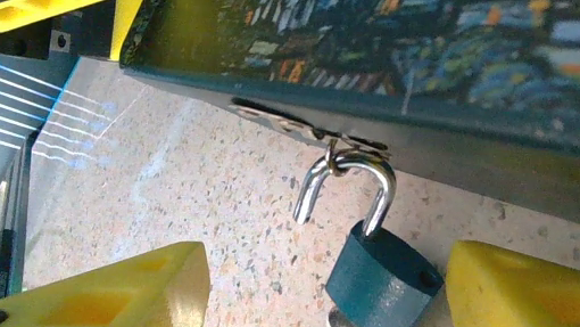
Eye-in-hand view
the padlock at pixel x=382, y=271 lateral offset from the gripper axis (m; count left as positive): -0.013
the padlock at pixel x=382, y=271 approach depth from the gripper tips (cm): 0.8
